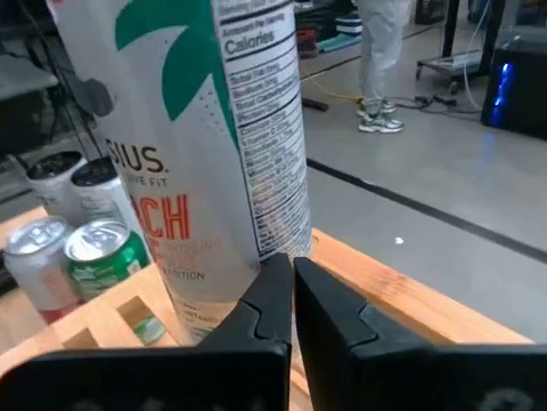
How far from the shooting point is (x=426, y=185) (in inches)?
79.62

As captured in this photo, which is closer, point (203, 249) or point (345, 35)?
point (203, 249)

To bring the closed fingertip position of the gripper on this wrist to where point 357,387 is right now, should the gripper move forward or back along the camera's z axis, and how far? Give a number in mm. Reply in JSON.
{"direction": "back", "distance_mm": 54}

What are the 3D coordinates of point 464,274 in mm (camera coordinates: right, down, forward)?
(765, 277, 1495)

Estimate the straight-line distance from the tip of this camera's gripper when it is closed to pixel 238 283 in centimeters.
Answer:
2.1

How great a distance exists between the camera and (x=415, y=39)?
14.157 feet

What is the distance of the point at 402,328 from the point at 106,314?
6.31 inches

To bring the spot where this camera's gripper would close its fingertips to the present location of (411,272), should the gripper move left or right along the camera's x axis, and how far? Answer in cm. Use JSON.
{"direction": "right", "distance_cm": 56.3}

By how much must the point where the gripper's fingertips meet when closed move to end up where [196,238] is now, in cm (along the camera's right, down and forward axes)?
(-3.0, -0.9, -0.3)

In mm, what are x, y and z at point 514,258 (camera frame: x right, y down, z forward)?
(993, 219, 1537)

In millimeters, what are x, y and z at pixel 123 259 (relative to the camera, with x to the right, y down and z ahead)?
(-124, 44, 300)

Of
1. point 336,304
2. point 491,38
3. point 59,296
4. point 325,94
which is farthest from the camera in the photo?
point 325,94

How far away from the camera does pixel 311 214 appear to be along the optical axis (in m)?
1.94

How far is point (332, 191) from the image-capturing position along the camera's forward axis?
208.5 centimetres

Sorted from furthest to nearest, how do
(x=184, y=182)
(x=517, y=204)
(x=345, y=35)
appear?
(x=345, y=35) > (x=517, y=204) > (x=184, y=182)

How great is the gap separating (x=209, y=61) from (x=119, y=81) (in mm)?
21

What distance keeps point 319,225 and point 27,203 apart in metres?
1.88

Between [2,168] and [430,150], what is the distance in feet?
10.11

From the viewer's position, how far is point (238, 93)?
0.289 feet

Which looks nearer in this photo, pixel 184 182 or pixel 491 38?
pixel 184 182

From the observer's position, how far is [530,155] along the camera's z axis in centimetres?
214.0

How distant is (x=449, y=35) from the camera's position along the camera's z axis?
3209 millimetres

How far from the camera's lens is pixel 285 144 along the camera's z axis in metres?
0.10

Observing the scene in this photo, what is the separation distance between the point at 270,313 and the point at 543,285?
170.4 cm

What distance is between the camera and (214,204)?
0.10m

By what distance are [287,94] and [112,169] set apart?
292 mm

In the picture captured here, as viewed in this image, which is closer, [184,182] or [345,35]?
[184,182]
